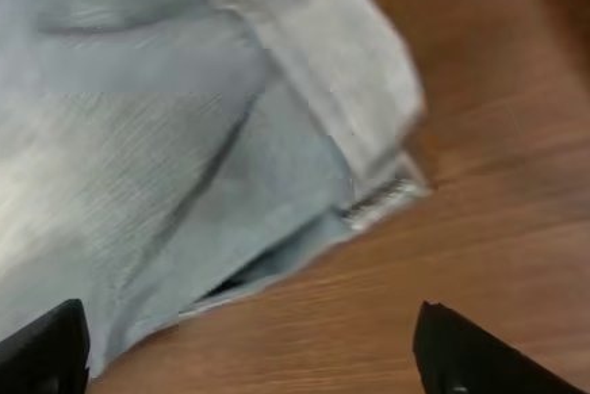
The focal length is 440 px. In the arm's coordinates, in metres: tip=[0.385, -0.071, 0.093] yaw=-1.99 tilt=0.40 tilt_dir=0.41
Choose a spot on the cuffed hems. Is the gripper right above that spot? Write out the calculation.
Cuffed hems: at (355, 41)
Where the gripper would land: (332, 204)
Gap right in the picture ≈ 0.007 m
Gap up in the picture ≈ 0.070 m
Picture right, in the arm's axes = (cos(yaw), sin(yaw)) = (cos(-1.99), sin(-1.99)) = (-0.407, -0.913)
Picture up, in the arm's axes = (-sin(yaw), cos(yaw)) = (0.913, -0.407)
Move = gap right * picture right + gap up * picture up = 0.007 * (-0.407, -0.913) + 0.070 * (0.913, -0.407) = (0.061, -0.035) m
Target = tip + move = (0.385, -0.071) + (0.061, -0.035) = (0.446, -0.106) m
Distance to move = sqrt(0.061^2 + (-0.035)^2) = 0.070 m
Lined up (within 0.02 m)? 0.070 >= 0.02, so no
